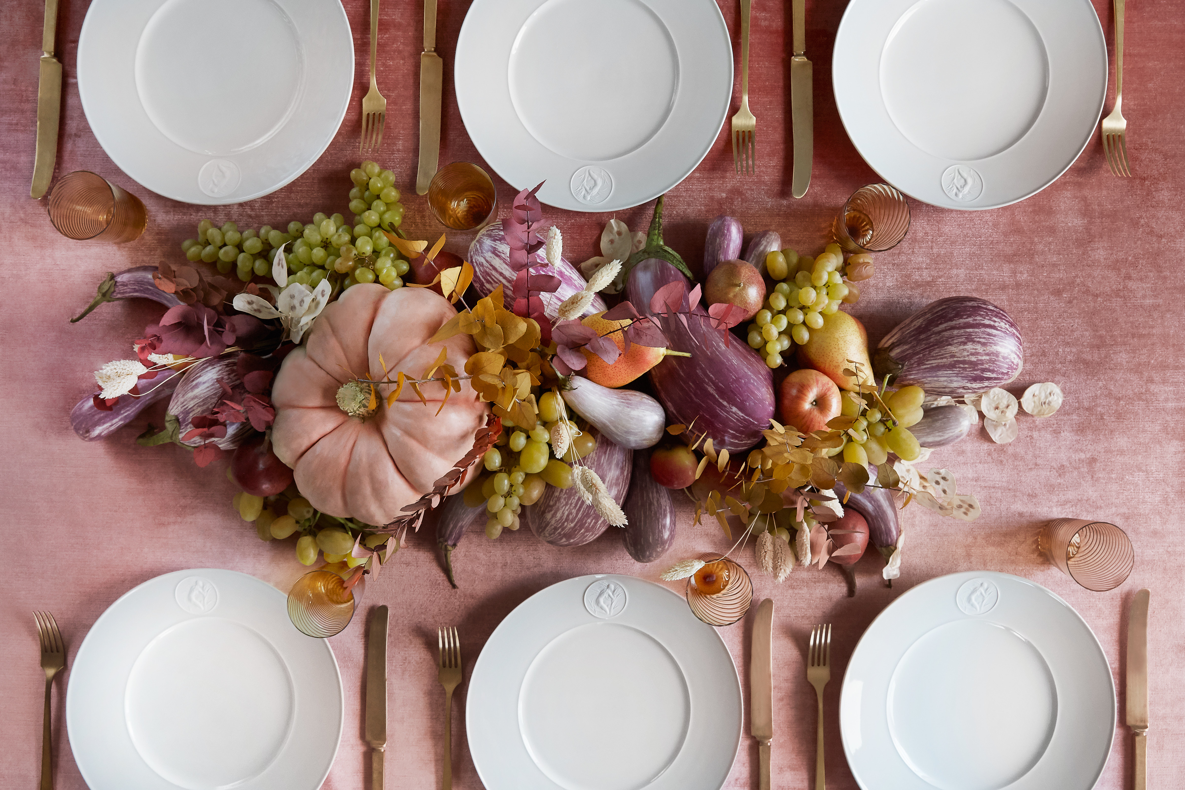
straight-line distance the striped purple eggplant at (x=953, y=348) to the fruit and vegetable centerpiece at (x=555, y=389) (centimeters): 40.1
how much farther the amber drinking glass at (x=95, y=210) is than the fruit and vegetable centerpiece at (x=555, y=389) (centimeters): 11.2
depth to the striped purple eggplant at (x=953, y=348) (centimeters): 81.3
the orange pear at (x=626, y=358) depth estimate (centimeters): 73.0
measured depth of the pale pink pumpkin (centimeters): 71.6
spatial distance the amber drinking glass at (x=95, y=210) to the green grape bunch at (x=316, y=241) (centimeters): 23.8
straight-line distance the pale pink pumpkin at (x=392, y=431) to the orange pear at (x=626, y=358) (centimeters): 21.5
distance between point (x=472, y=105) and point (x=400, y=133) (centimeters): 9.2
